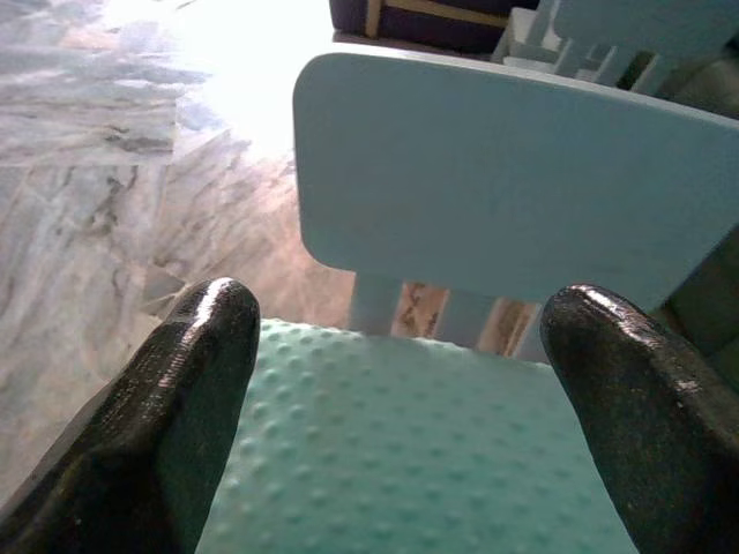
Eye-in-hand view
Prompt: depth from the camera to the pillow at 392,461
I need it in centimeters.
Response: Roughly 32.2 cm.

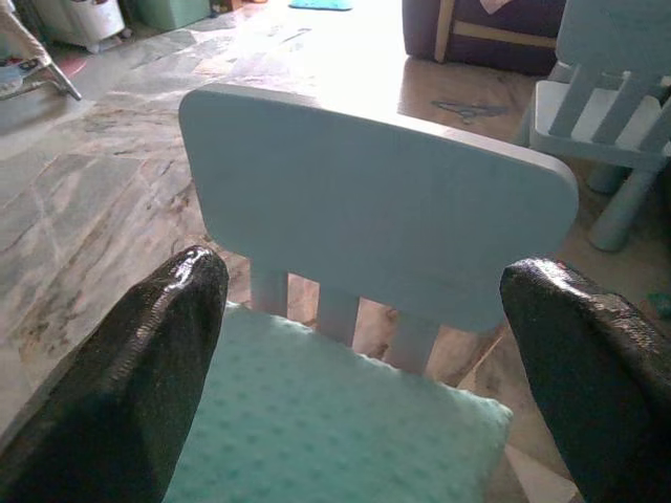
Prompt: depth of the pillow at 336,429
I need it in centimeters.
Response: Roughly 35.3 cm.

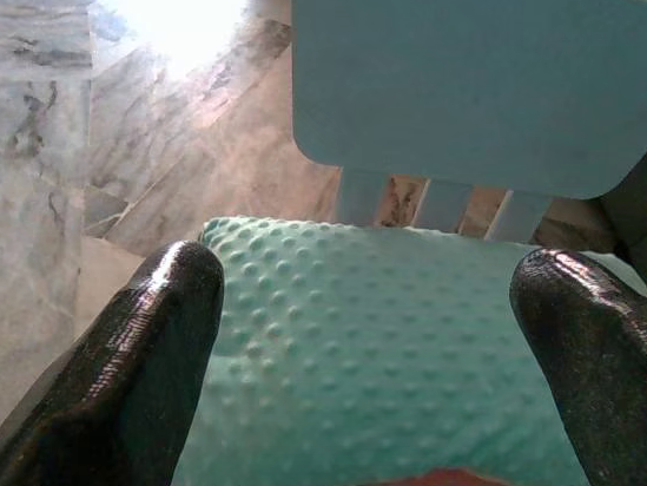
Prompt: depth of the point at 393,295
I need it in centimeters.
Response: Roughly 38.1 cm.

